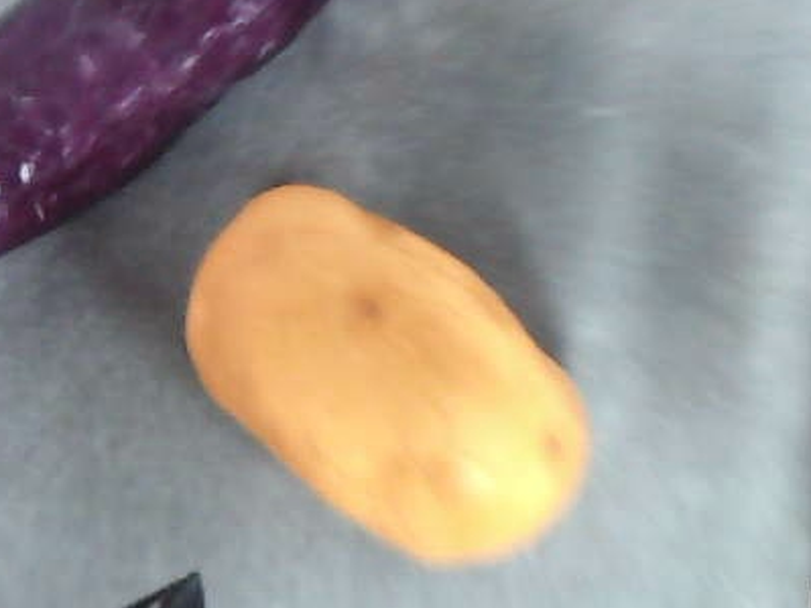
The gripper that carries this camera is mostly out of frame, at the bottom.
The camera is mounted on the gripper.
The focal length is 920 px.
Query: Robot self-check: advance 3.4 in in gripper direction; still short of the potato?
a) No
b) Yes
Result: a)
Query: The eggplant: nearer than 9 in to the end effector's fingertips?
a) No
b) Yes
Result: b)
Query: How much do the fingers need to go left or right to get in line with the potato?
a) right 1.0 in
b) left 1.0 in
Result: b)
